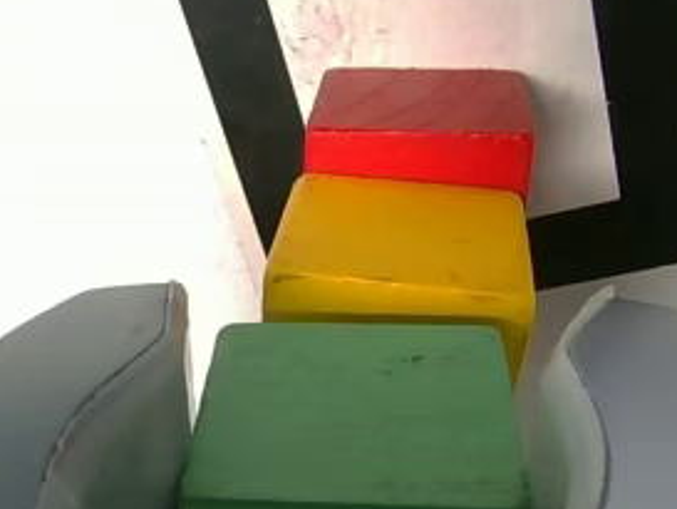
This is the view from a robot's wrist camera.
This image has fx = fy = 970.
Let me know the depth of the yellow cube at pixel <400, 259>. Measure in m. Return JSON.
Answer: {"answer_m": 0.155}
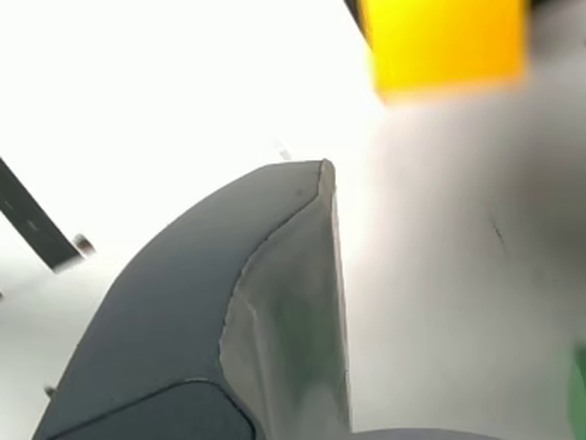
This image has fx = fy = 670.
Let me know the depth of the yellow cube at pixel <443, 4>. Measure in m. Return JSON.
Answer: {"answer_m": 0.165}
